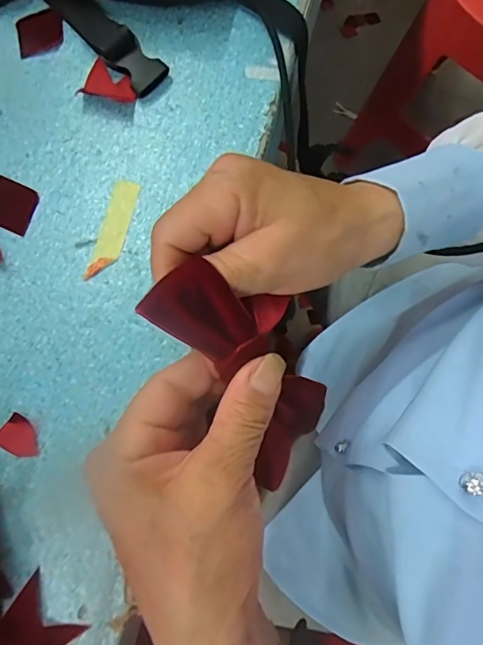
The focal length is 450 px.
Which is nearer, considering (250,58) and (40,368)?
(40,368)

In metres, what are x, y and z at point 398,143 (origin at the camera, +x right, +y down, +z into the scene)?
(0.307, -0.349, 0.864)

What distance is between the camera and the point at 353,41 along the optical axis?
1.13 meters

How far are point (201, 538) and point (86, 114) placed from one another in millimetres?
288

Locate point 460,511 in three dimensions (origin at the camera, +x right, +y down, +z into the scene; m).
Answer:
(0.088, 0.076, 0.186)

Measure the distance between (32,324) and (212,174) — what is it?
175 mm

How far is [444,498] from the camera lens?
7.52 inches

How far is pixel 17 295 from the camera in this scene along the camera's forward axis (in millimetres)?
296

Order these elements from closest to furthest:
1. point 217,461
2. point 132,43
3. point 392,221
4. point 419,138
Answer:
1. point 217,461
2. point 392,221
3. point 132,43
4. point 419,138

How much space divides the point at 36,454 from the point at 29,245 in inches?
5.33

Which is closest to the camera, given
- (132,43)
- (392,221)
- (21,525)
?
(392,221)

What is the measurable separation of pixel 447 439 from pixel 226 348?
106 mm

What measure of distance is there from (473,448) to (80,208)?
270 millimetres

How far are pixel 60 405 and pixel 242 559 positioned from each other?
168 millimetres

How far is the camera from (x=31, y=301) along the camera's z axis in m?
0.29

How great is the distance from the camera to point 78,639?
26.4 cm

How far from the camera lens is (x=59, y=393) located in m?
0.29

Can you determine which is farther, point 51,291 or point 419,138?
point 419,138

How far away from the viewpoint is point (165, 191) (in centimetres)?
30.5

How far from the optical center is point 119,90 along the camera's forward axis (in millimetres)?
316

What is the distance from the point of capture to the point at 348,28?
1.14 m

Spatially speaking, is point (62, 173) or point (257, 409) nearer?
point (257, 409)

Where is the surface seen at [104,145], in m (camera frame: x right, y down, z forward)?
(-0.097, -0.125, 0.311)
